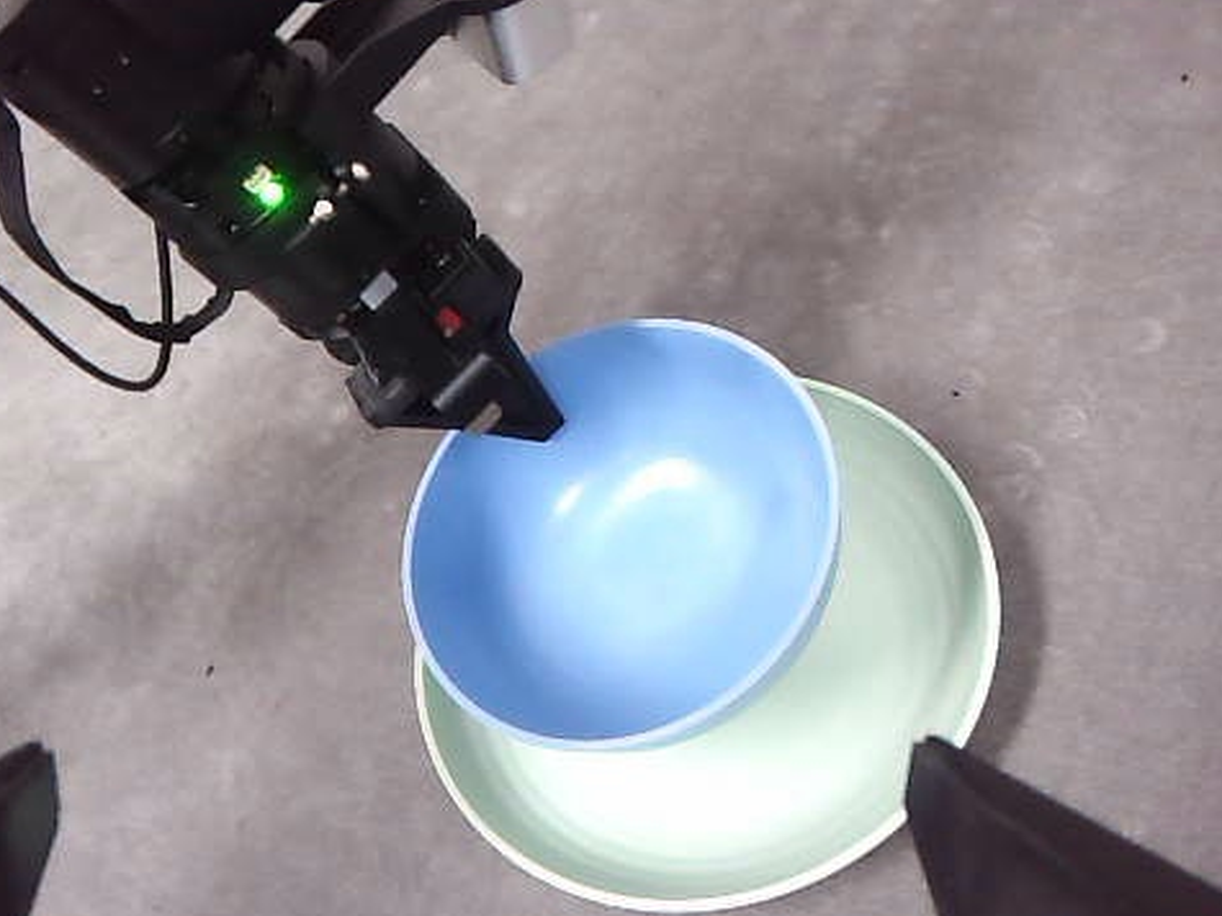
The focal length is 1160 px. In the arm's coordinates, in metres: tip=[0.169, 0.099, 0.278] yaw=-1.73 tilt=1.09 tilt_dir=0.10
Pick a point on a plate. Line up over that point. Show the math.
Plate: pixel (873, 737)
Spot straight below the gripper: below the image
Gap right in the image ≈ 0.014 m
Gap up in the image ≈ 0.113 m
Image right, in the arm's axes = (cos(yaw), sin(yaw)) = (cos(-1.73), sin(-1.73)) = (-0.159, -0.987)
Image up, in the arm's axes = (-sin(yaw), cos(yaw)) = (0.987, -0.159)
Move = gap right · image right + gap up · image up = 0.014 · (-0.159, -0.987) + 0.113 · (0.987, -0.159) = (0.109, -0.032) m
Target = tip + move = (0.169, 0.099) + (0.109, -0.032) = (0.278, 0.067) m
Length of the move = √(0.109² + (-0.032)²) = 0.114 m
Lined up already (within 0.02 m)? 0.114 ≥ 0.02, so no
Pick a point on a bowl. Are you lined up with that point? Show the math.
Bowl: pixel (629, 531)
Spot straight below the gripper: below the image
Gap right in the image ≈ -0.046 m
Gap up in the image ≈ 0.184 m
Image right, in the arm's axes = (cos(yaw), sin(yaw)) = (cos(-1.73), sin(-1.73)) = (-0.159, -0.987)
Image up, in the arm's axes = (-sin(yaw), cos(yaw)) = (0.987, -0.159)
Move = gap right · image right + gap up · image up = -0.046 · (-0.159, -0.987) + 0.184 · (0.987, -0.159) = (0.189, 0.016) m
Target = tip + move = (0.169, 0.099) + (0.189, 0.016) = (0.358, 0.115) m
Length of the move = √(0.189² + 0.016²) = 0.190 m
Lined up (within 0.02 m)? 0.190 ≥ 0.02, so no
